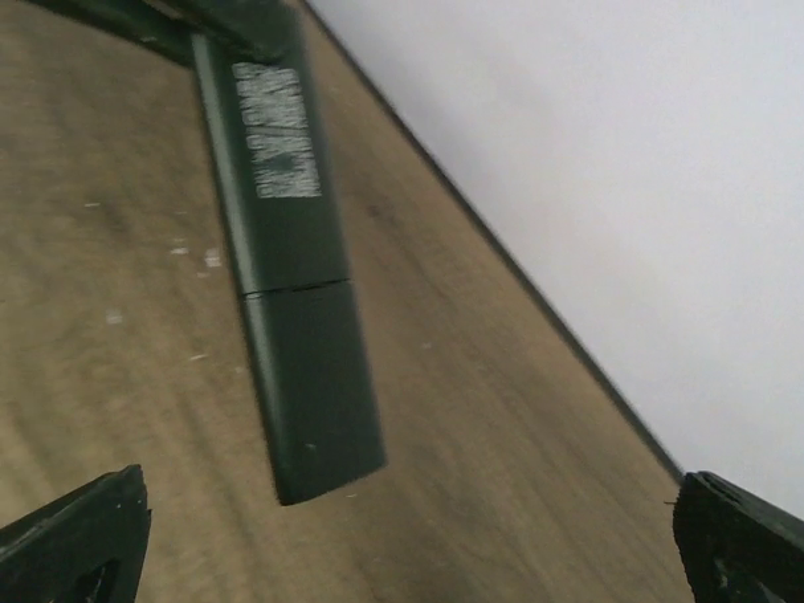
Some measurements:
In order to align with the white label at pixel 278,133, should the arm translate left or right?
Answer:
left
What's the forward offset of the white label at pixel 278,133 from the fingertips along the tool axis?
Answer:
approx. 9.3 cm
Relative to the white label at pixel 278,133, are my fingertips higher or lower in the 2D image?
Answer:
lower
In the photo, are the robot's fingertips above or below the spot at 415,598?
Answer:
above
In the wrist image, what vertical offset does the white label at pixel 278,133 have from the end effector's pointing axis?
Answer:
up by 5.6 cm
